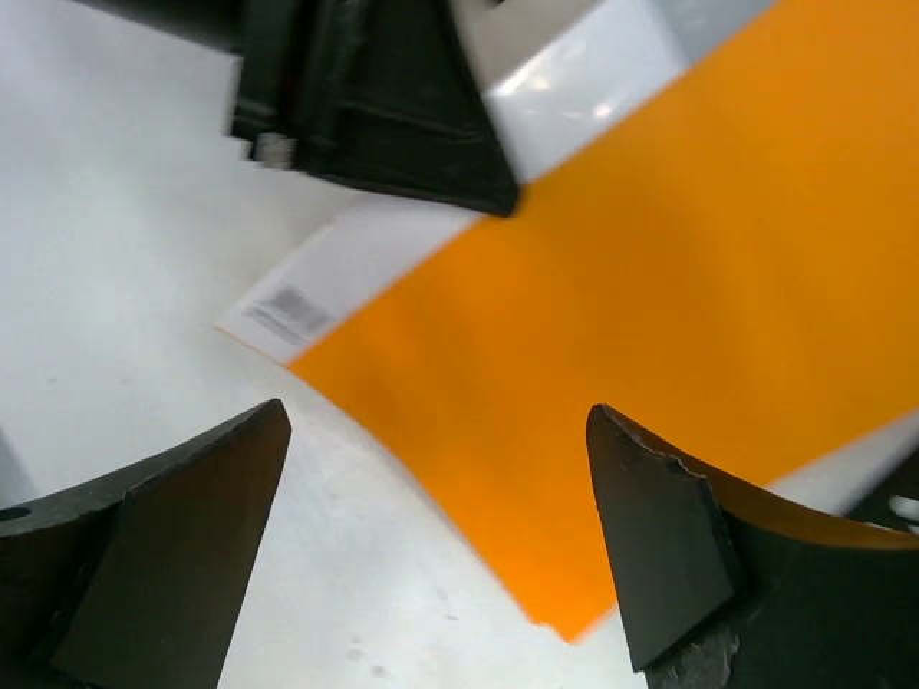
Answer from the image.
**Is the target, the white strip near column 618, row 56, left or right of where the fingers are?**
right

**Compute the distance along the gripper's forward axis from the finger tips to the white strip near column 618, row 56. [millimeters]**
116 mm

